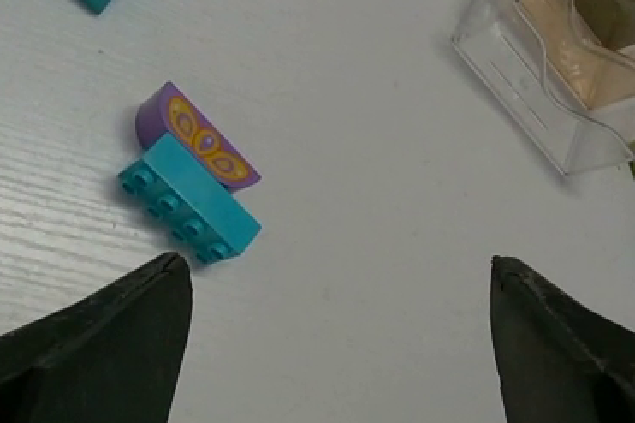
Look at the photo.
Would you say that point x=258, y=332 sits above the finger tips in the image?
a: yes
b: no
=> b
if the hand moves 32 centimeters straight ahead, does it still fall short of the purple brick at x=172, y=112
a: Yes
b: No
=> b
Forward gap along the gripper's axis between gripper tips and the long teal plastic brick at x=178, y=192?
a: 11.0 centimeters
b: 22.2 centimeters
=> a
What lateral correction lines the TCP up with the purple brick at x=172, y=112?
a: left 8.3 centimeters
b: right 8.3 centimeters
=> a
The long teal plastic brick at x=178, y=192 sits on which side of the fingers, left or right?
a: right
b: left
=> b
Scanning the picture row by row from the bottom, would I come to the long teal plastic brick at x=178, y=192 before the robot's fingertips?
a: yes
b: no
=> b
